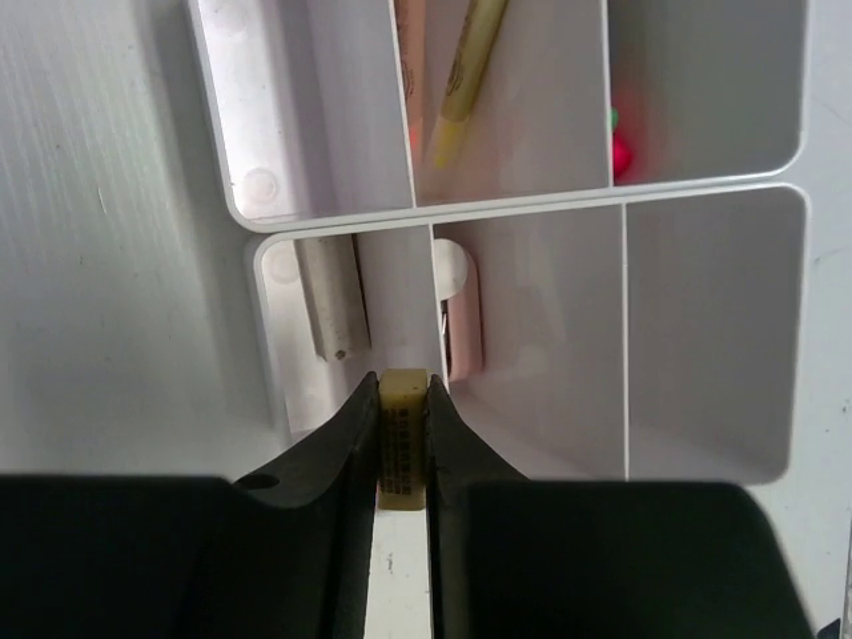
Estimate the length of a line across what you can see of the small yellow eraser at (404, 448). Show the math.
Actual size: about 3.5 cm
Endpoints: (404, 369), (404, 510)
Size in pixels = 510 - 369 = 141 px
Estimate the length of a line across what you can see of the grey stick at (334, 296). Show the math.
Actual size: about 2.4 cm
Endpoints: (306, 302), (361, 291)
Size in pixels = sqrt((361 - 306)^2 + (302 - 291)^2) = 56 px
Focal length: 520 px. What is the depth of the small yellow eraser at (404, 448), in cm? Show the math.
Depth = focal length * actual size / size in pixels = 520 * 3.5 / 141 = 12.9 cm
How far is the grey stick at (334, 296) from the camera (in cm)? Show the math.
Depth = focal length * actual size / size in pixels = 520 * 2.4 / 56 = 22.3 cm
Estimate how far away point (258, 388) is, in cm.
22.9
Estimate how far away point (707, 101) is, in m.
0.16
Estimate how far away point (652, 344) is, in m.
0.20
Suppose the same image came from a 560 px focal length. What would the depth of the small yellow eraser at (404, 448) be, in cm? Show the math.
Depth = focal length * actual size / size in pixels = 560 * 3.5 / 141 = 13.9 cm
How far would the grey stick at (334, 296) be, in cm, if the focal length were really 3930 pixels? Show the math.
Depth = focal length * actual size / size in pixels = 3930 * 2.4 / 56 = 168.4 cm
